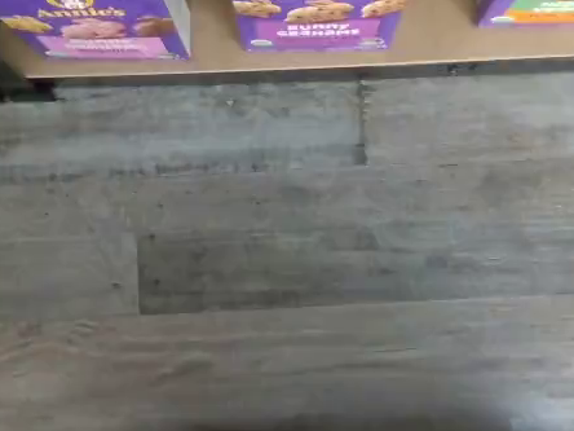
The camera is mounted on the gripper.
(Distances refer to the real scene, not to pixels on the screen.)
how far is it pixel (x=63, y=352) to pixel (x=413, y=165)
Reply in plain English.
In the real scene, pixel (x=63, y=352) and pixel (x=413, y=165) are separated by 15.9 inches, point to point.
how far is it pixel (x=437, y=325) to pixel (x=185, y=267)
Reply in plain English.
In the real scene, pixel (x=437, y=325) and pixel (x=185, y=267) are separated by 10.3 inches, point to point.
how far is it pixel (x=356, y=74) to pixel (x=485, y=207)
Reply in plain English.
In the real scene, pixel (x=356, y=74) and pixel (x=485, y=207) are separated by 7.5 inches, point to point.
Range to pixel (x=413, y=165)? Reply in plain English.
From the viewpoint of this photo, pixel (x=413, y=165) is 31.6 inches away.
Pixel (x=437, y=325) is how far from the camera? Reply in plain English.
Judging by eye, pixel (x=437, y=325) is 30.7 inches from the camera.
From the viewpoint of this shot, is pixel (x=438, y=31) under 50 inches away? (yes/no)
yes
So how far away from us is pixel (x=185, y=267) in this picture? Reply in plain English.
The distance between the lens and pixel (x=185, y=267) is 31.3 inches.
